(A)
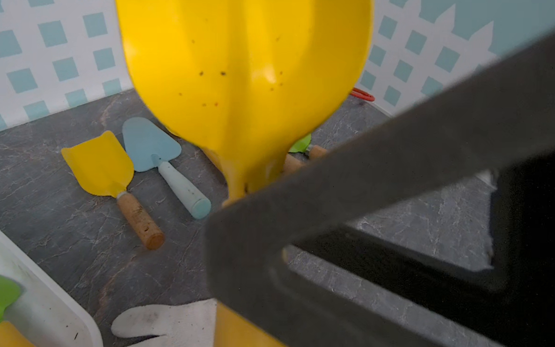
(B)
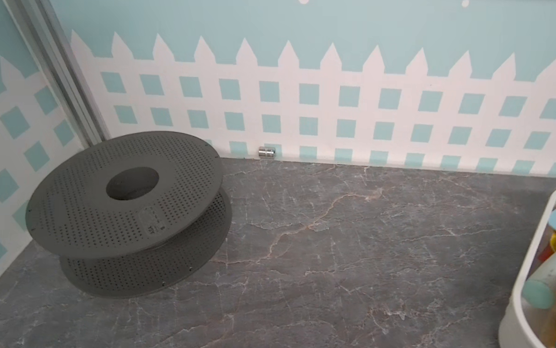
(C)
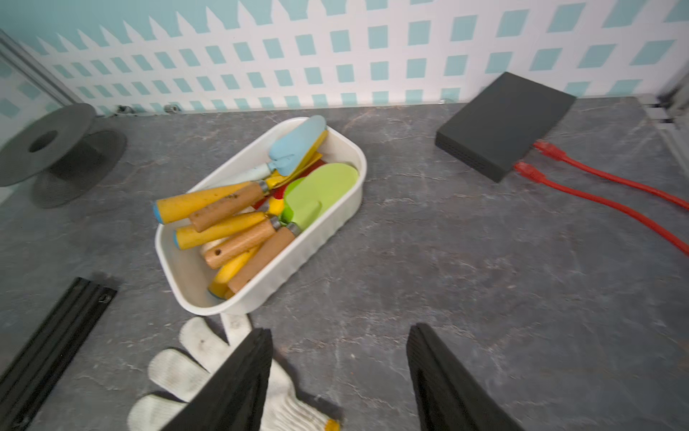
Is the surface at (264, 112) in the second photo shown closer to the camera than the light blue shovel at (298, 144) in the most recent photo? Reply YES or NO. NO
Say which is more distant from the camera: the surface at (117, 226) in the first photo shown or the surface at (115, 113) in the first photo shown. surface at (115, 113) in the first photo shown
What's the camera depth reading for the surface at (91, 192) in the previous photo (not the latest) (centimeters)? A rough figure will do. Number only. 36
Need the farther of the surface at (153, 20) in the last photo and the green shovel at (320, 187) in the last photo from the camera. surface at (153, 20) in the last photo
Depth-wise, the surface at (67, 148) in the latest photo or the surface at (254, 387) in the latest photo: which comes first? surface at (254, 387) in the latest photo
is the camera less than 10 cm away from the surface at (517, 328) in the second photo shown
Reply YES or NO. NO
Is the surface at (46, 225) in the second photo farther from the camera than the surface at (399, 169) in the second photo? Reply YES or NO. NO
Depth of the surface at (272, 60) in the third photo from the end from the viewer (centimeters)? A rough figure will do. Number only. 9
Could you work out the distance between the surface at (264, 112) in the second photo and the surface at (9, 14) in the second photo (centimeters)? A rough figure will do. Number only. 33
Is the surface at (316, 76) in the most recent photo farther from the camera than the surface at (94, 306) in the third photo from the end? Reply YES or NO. YES
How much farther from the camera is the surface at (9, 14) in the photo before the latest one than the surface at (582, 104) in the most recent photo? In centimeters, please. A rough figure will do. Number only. 10
